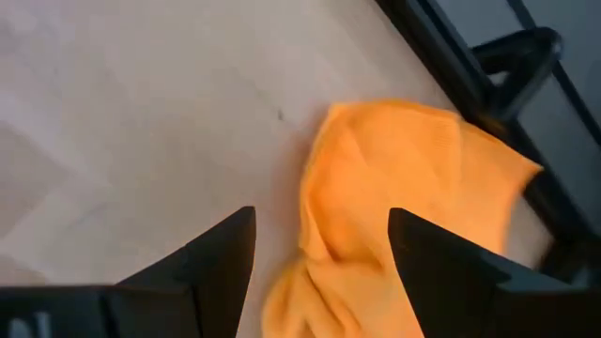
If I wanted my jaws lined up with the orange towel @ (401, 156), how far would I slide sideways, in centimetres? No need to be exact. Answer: Should be 6 cm right.
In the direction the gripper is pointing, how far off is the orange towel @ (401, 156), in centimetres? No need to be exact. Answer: Around 10 cm forward.
